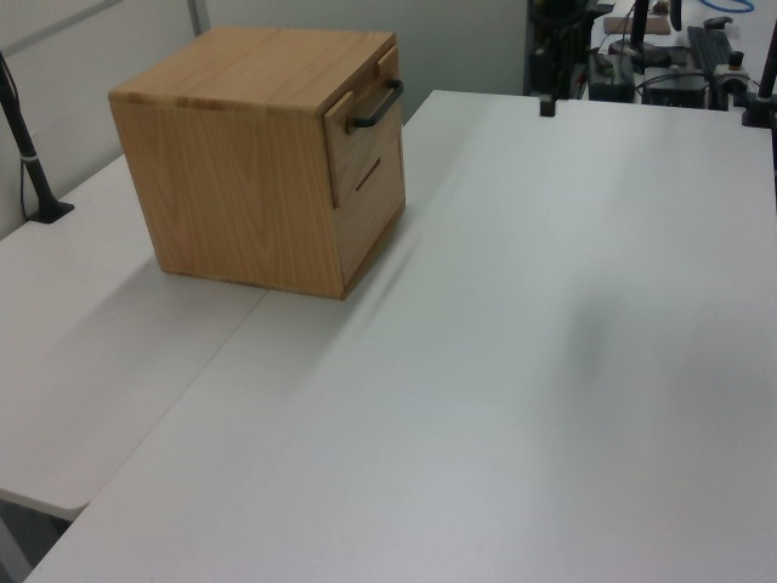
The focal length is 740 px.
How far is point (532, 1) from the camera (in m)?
0.965
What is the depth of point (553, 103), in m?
1.027
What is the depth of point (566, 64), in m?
1.058
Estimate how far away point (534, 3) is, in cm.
96.1
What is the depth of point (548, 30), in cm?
96.8
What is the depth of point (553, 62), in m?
1.001
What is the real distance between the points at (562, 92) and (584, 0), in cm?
14.7
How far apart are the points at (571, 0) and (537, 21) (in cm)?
4.9
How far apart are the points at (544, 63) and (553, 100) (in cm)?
7.1
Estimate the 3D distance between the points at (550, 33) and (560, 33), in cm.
2.3
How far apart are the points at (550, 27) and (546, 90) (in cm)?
8.0
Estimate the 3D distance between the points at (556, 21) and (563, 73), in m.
0.115
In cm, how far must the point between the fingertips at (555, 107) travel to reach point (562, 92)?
3.0
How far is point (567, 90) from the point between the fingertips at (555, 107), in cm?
3.3
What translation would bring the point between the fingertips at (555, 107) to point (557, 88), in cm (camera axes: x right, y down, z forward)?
0.6, -3.1, 1.1
